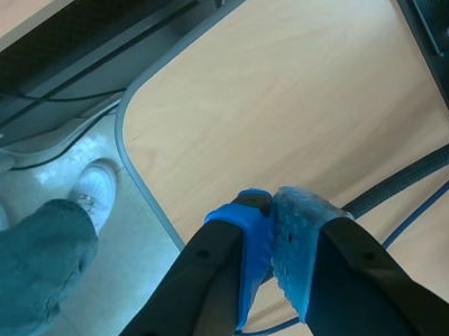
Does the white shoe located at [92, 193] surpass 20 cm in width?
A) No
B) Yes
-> A
